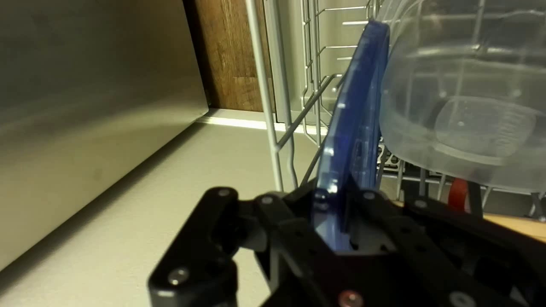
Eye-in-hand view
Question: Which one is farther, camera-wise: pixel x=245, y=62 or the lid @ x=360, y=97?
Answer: It's pixel x=245, y=62.

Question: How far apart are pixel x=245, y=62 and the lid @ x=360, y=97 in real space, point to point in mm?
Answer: roughly 839 mm

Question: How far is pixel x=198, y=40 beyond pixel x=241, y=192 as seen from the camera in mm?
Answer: I'd say 272 mm.

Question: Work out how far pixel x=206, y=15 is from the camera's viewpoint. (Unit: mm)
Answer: Close to 905 mm.

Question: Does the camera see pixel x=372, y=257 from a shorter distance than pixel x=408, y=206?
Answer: Yes

